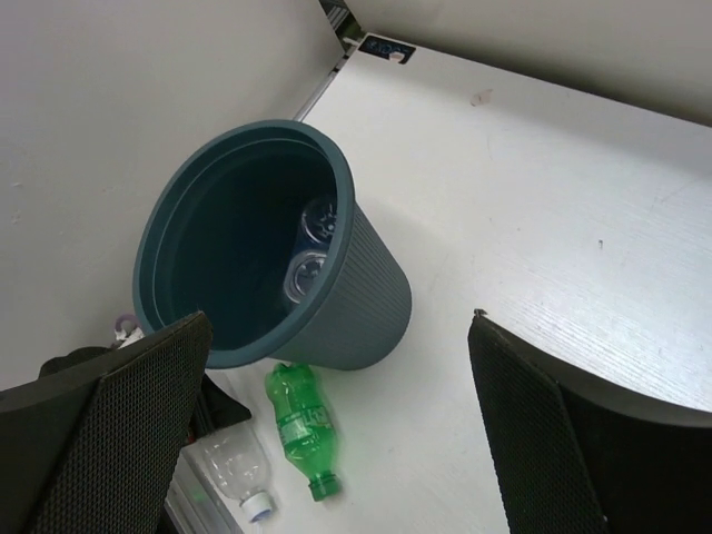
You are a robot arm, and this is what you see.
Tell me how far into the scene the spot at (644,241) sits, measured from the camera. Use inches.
18.0 in
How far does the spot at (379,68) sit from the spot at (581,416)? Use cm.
73.0 cm
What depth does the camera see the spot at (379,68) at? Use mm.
708 mm
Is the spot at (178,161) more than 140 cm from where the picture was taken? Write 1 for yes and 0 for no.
0
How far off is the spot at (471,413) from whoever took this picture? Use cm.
47.3 cm
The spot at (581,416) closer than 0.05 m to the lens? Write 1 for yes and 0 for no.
0
